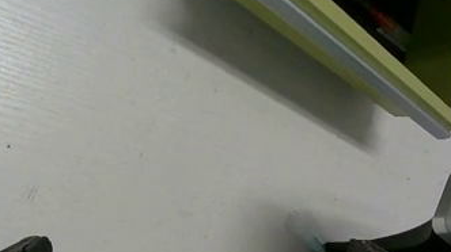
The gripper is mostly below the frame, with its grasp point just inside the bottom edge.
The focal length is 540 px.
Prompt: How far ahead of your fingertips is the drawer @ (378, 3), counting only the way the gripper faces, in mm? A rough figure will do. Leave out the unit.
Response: 303

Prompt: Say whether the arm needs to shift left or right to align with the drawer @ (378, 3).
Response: right

